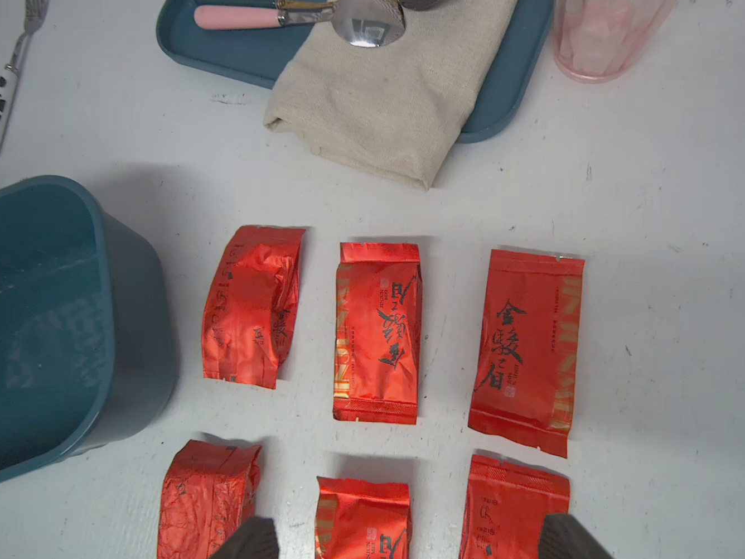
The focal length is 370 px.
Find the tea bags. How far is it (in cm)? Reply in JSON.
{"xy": [378, 336], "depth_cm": 22.6}
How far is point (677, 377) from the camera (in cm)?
20.6
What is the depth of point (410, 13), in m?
0.272
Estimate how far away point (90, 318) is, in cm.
28.4
